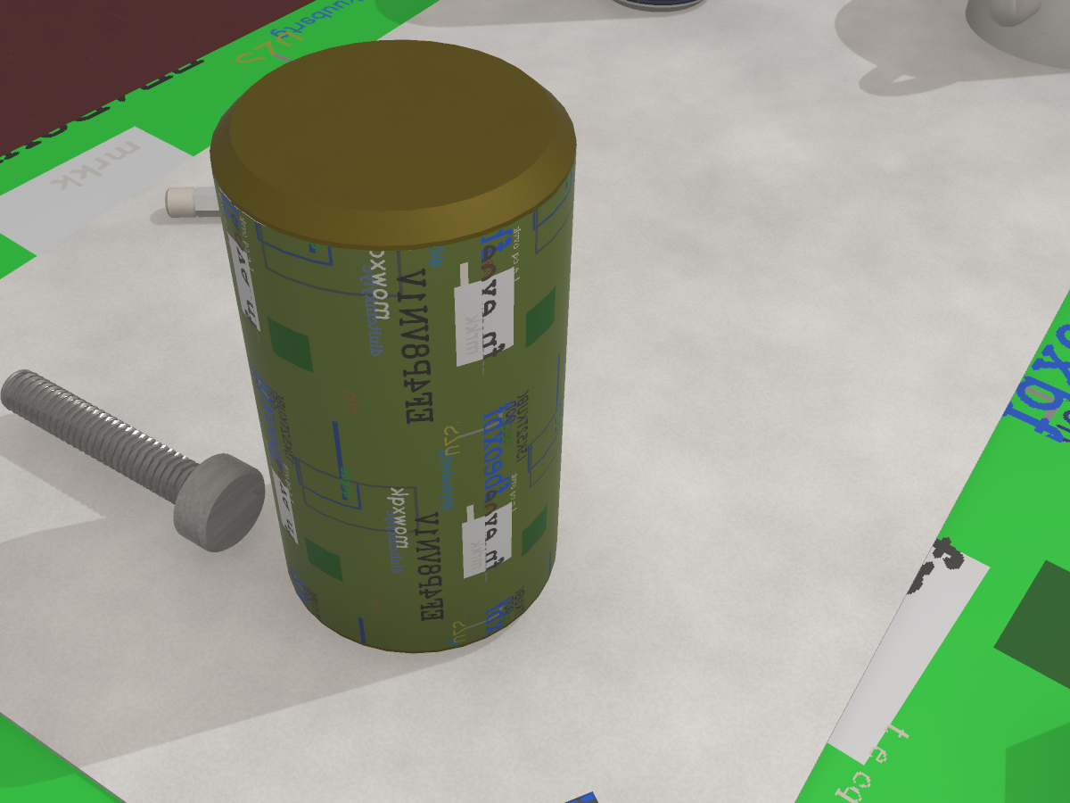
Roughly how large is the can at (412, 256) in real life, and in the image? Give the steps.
True size ≈ 13.2 cm
Edge pixels: (372, 41), (485, 638)
Size in pixels = √((485 − 372)² + (638 − 41)²) = 608 px
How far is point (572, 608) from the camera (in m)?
0.295
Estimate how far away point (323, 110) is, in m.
0.223
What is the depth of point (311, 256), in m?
0.205
